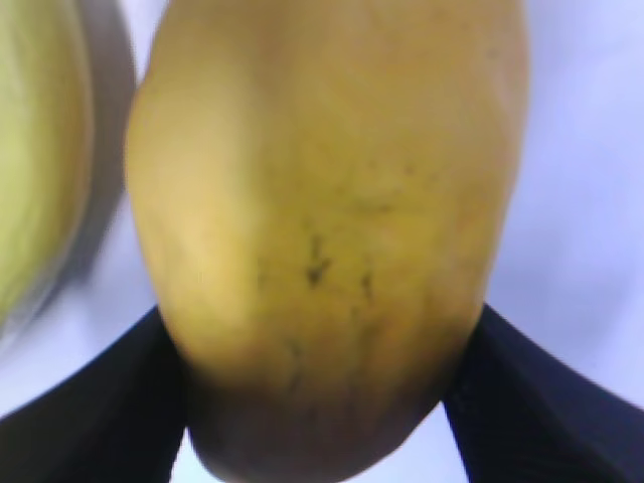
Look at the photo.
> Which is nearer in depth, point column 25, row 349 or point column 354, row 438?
point column 354, row 438
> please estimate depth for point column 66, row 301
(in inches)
5.2
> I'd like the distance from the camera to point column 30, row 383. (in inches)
5.7
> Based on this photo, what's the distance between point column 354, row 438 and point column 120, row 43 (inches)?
3.4
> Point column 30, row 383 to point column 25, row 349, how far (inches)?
0.5
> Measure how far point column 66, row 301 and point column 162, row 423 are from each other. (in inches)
2.2
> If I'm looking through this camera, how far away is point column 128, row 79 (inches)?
4.1
